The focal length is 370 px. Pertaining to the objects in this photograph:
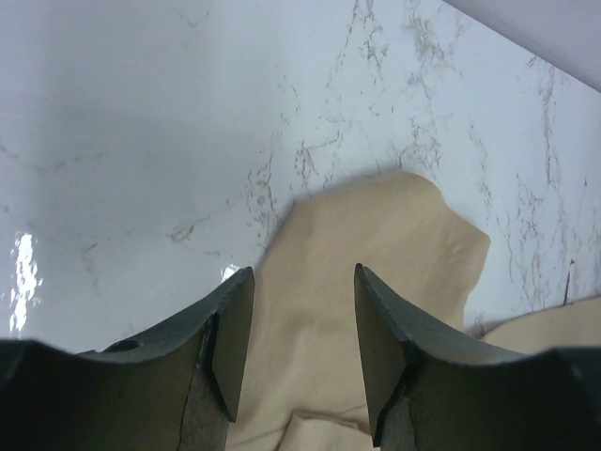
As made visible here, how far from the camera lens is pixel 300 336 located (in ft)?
0.71

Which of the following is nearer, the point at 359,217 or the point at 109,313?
the point at 109,313

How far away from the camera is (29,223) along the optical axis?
140 millimetres

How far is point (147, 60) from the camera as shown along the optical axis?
0.15 m

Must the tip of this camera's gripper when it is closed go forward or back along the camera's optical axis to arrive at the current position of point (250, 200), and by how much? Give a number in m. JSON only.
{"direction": "forward", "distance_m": 0.038}

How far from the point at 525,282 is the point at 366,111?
0.24 m

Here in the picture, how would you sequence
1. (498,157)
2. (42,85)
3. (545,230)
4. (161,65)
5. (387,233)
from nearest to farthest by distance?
(42,85), (161,65), (387,233), (498,157), (545,230)

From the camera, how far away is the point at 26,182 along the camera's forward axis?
13.8cm

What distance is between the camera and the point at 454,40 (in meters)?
0.25

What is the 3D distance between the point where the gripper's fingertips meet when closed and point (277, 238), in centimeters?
5.3

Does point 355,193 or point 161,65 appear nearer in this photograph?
point 161,65

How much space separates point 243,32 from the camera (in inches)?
6.81

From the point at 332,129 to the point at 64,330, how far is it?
16.2 cm

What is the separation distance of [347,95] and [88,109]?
0.13 metres

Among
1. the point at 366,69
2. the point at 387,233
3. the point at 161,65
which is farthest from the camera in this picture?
the point at 387,233

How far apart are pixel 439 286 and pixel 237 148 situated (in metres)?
0.18

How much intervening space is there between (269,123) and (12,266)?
125 millimetres

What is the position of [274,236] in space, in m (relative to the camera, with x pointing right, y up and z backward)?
(-0.017, -0.005, -0.198)

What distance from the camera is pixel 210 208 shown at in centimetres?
17.7

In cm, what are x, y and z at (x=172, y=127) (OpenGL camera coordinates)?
(-5.9, 4.4, -16.3)

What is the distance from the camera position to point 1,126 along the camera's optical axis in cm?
13.2

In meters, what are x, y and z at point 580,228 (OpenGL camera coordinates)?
(0.293, -0.002, -0.388)

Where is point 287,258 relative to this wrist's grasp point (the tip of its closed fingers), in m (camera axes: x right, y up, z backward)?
(-0.008, 0.001, -0.054)

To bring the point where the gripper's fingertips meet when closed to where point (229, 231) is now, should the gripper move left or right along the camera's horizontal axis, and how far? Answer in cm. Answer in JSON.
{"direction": "left", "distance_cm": 3.6}

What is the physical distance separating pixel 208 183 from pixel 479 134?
210 millimetres

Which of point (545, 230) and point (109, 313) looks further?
point (545, 230)

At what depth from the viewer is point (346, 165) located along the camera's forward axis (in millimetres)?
216
